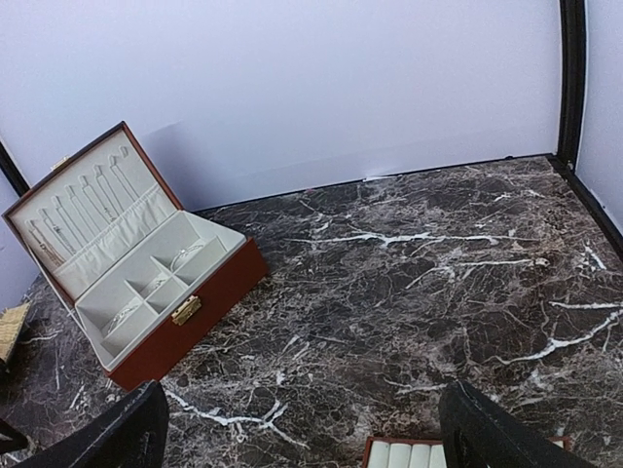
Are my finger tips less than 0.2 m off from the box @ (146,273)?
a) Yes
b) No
b
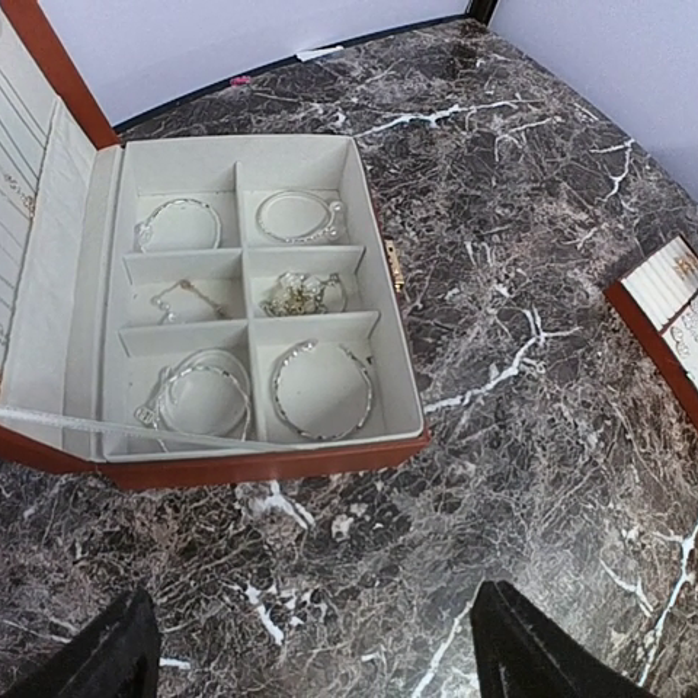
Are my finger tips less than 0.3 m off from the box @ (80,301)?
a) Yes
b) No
a
